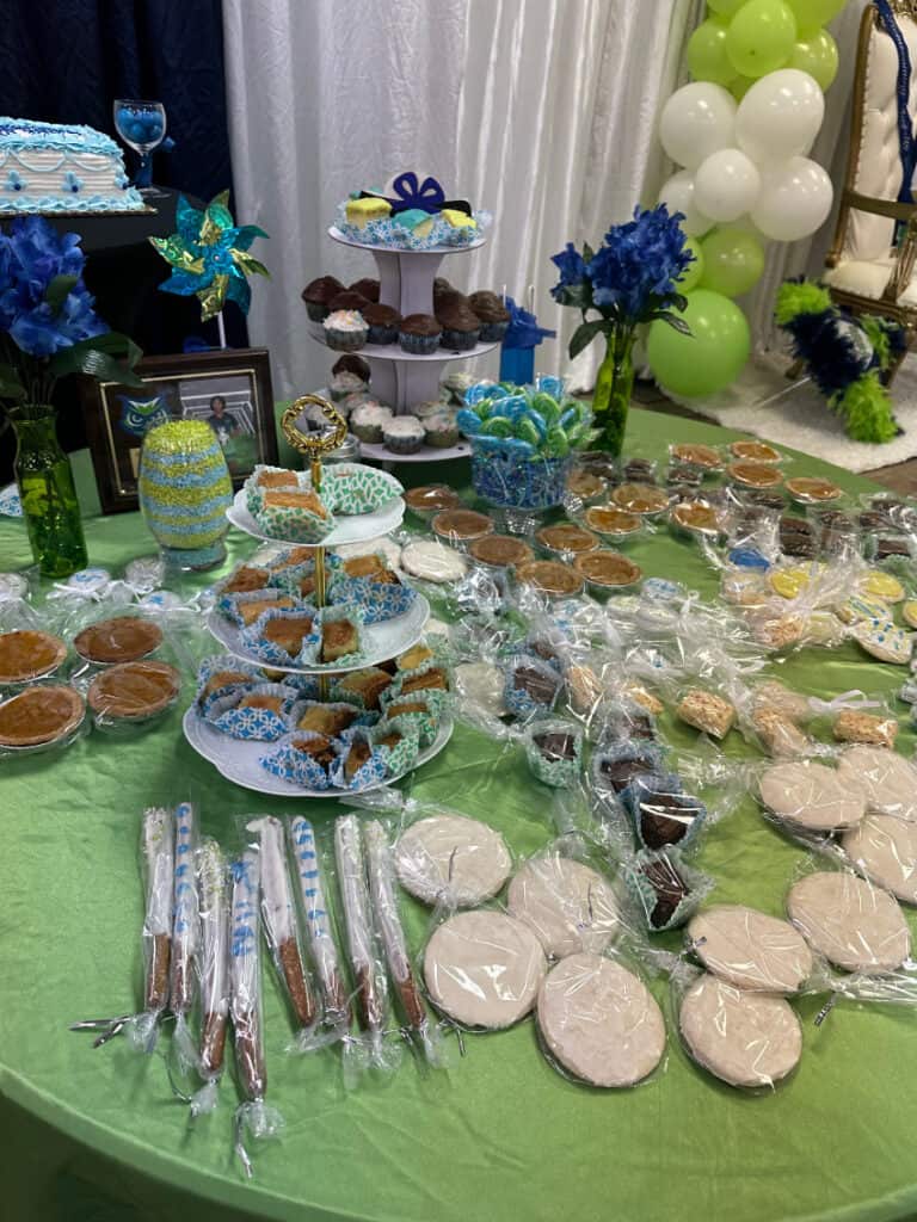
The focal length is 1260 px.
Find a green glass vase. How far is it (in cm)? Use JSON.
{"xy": [47, 493], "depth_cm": 152.2}
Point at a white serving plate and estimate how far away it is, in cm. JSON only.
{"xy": [263, 779], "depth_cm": 126.1}
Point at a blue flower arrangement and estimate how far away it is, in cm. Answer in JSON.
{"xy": [622, 302], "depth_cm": 181.5}
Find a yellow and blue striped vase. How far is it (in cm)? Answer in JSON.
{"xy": [186, 493], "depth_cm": 155.2}
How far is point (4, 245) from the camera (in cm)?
133.5
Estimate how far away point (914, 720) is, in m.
1.43
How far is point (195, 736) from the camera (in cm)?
130.4
